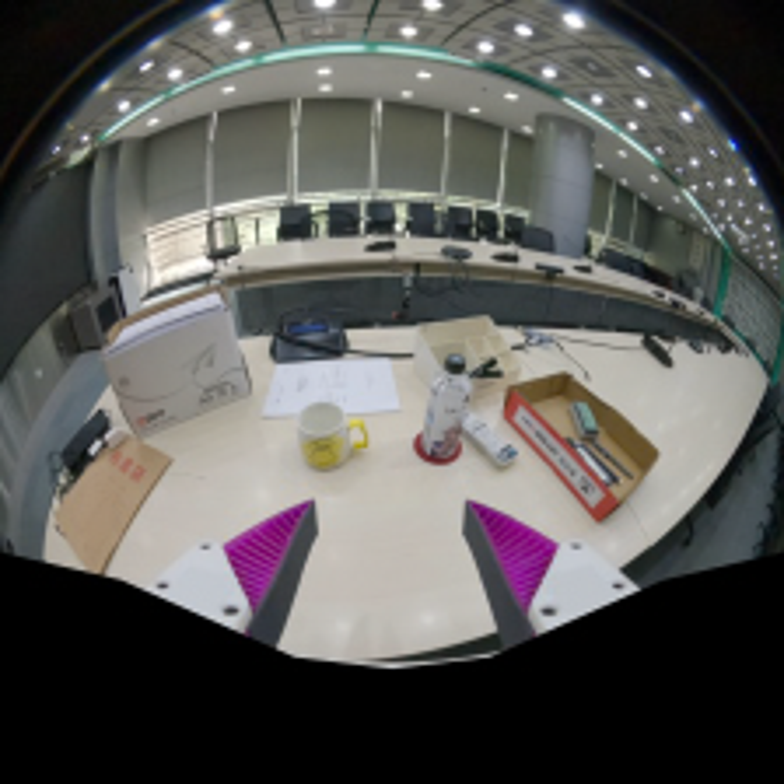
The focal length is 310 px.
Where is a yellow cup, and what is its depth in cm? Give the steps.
Pixel: (334, 449)
Edges: (332, 404), (332, 467)
Span in the image = 467 − 404 = 63 px
Actual span ≈ 10.8 cm
Distance from the camera = focal length × actual span / span in the image = 310 × 10.8 / 63 = 53.1 cm
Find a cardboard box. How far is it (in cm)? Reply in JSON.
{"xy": [533, 421], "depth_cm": 55.9}
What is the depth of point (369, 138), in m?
3.791
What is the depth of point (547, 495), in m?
0.477
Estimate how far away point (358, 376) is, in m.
0.733
